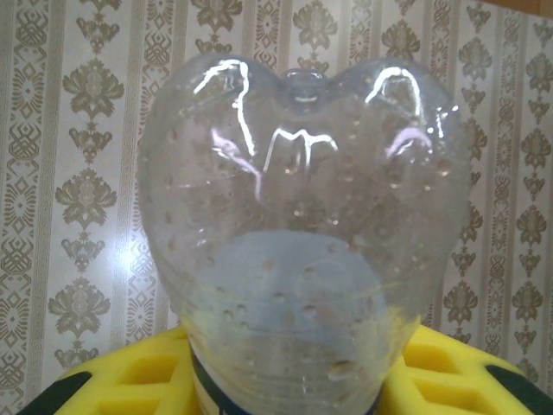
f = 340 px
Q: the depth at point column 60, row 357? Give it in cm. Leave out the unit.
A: 40.7
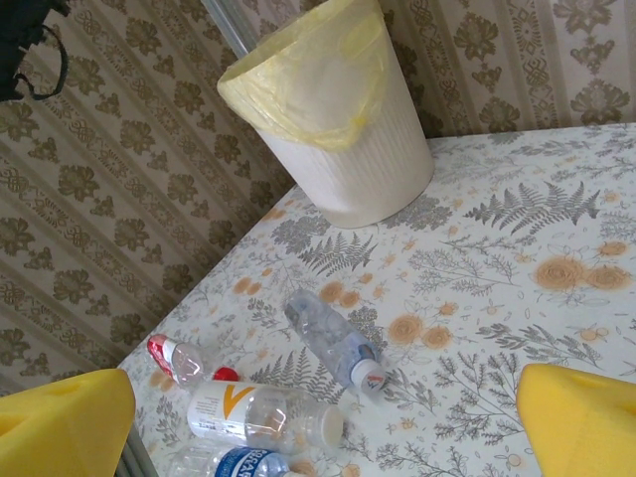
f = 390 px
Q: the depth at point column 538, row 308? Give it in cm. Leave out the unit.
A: 38.6
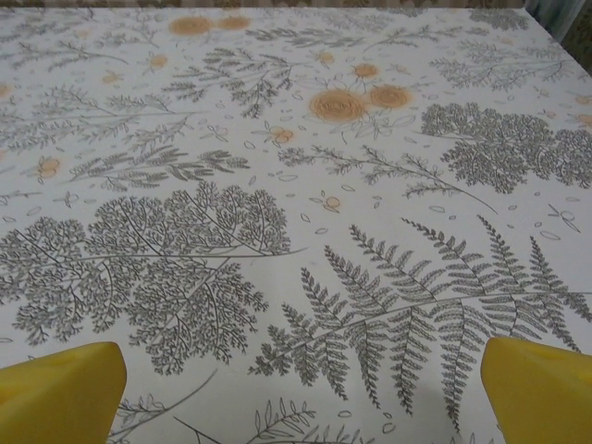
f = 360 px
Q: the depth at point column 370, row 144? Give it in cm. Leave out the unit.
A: 23.6
